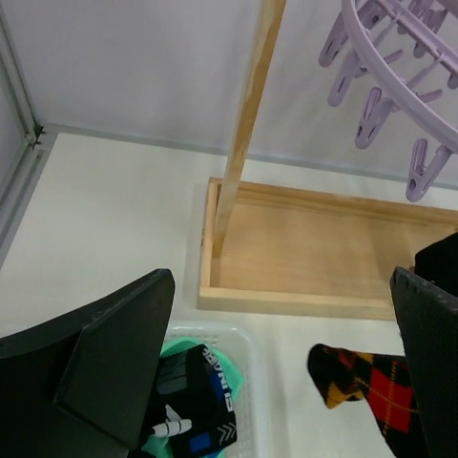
Input: Compute the lateral displacement of the sock @ 343,374 from the center of the fingertips. I need it in centimeters.
Output: right 5.6
Input: Along the direction of approach, how far does the sock @ 343,374 lie ahead of the tips, in centimeters? Number only.
Output: 2.8
